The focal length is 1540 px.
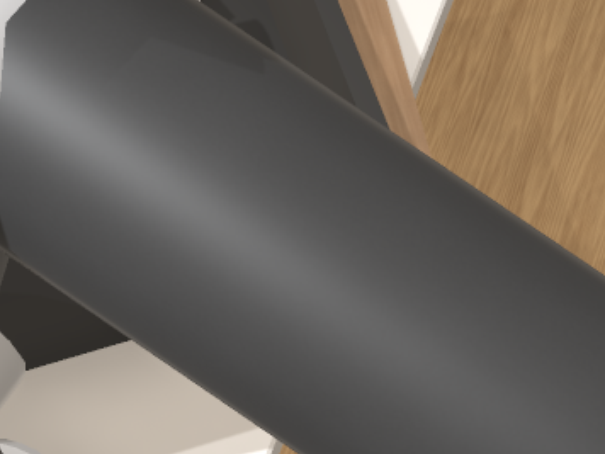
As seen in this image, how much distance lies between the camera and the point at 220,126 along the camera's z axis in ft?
0.776

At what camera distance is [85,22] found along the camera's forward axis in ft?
0.784

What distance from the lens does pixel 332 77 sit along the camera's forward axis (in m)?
0.739

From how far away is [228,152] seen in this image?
0.235 metres

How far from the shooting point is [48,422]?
76.0cm

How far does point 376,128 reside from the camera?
0.252 m

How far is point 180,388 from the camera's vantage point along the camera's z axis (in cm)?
76.7

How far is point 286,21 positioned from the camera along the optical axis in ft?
2.714

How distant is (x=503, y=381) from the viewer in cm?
23.0
